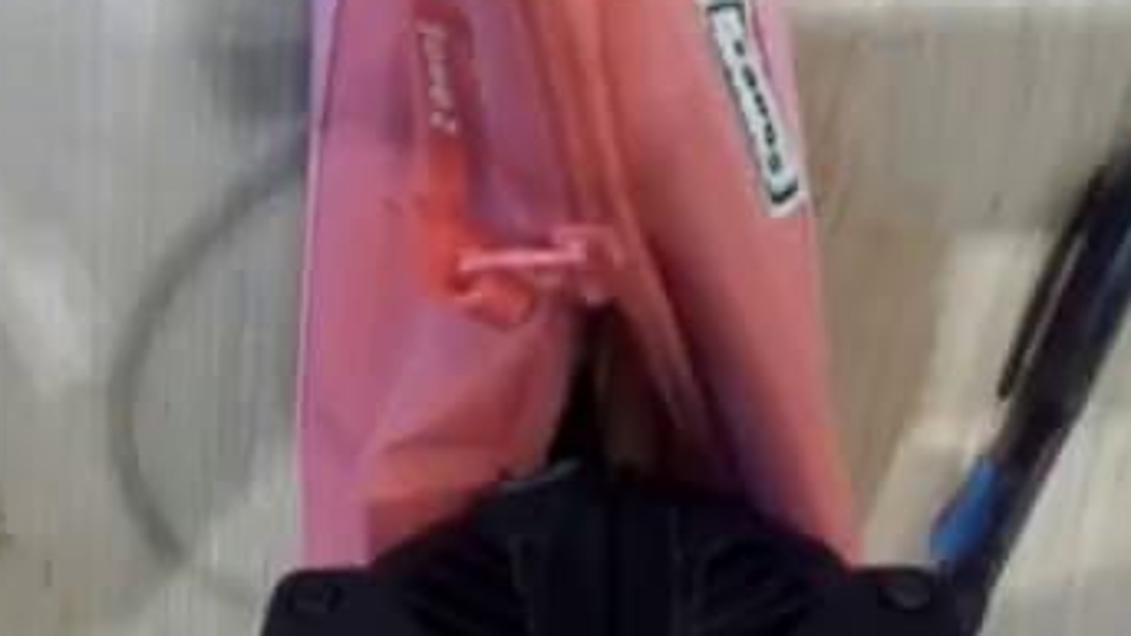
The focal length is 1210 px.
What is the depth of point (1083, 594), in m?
0.251
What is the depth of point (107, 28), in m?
0.237
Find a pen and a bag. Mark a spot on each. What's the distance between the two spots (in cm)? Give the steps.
Pen: at (1109, 238), depth ≈ 22.1 cm
Bag: at (562, 222), depth ≈ 17.3 cm
Offset in the image plane ≈ 9.9 cm
Depth offset = 22.1 − 17.3 = 4.8 cm
Total distance = √(offset in the image plane² + depth offset²) = √(9.9² + 4.8²) = 11.0 cm
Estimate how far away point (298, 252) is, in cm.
24.6
